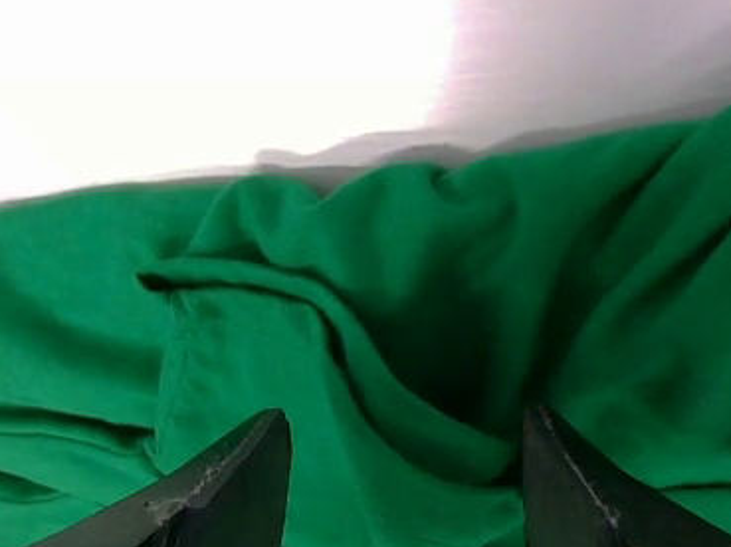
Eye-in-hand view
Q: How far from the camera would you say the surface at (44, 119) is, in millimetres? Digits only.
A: 181
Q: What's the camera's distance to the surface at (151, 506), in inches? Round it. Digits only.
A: 4
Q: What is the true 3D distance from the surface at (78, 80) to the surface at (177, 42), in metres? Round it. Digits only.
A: 0.03
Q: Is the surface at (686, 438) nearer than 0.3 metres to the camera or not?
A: Yes.
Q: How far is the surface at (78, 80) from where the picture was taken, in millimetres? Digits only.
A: 171
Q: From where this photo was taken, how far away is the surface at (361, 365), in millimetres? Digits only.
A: 164
